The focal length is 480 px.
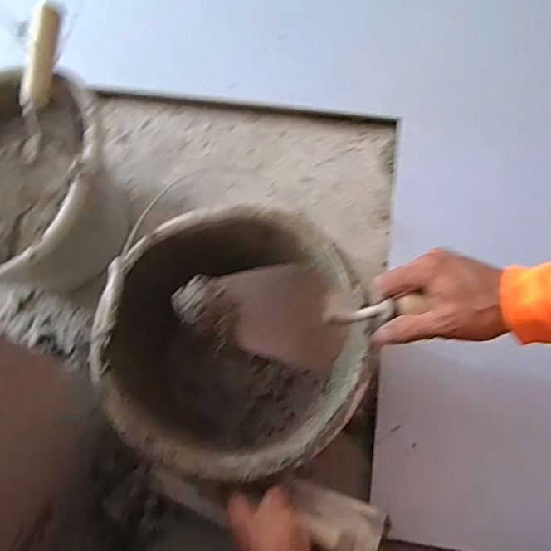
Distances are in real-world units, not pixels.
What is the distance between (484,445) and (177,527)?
1.310 ft

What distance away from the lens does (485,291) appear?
39.2 centimetres

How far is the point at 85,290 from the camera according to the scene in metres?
0.741

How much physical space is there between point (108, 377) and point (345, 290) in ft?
0.843

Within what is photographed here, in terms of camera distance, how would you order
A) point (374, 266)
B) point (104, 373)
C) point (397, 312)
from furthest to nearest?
1. point (374, 266)
2. point (104, 373)
3. point (397, 312)

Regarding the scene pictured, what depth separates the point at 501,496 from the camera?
586mm

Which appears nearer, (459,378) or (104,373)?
(104,373)

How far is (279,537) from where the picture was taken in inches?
15.14

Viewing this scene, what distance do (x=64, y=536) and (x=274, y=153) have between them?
619mm

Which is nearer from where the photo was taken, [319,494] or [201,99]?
[319,494]

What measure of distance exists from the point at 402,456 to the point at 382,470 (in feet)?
0.105

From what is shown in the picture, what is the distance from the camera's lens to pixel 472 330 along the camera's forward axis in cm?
39.4

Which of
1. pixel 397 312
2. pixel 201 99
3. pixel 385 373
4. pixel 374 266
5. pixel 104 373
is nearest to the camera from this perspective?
pixel 397 312

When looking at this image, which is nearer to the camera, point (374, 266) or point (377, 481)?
point (377, 481)

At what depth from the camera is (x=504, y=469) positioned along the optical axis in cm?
59.6

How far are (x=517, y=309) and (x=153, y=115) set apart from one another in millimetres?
689

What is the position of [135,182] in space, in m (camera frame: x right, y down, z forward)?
(-0.225, -0.149, 0.775)

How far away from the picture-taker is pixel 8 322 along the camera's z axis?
717mm

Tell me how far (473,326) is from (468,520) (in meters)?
0.321

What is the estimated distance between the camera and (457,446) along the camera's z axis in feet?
1.984

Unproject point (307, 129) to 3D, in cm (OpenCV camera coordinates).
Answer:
(5.4, -24.8, 81.5)

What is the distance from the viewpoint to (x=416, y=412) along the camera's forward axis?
0.613 metres

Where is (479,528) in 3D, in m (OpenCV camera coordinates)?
(0.243, 0.302, 0.574)
